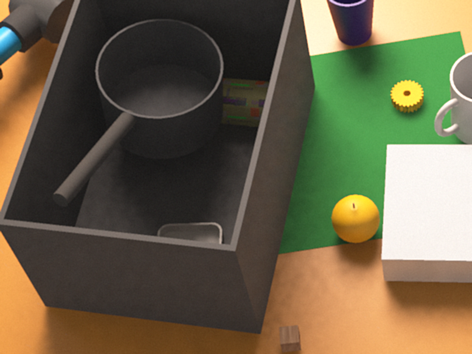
the cube located at (290, 338) to the pot located at (154, 86) dist: 0.42 meters.
the gear located at (407, 96) grasp width: 0.04 meters.
the gear located at (407, 96) distance from the mug located at (459, 102): 0.14 meters.
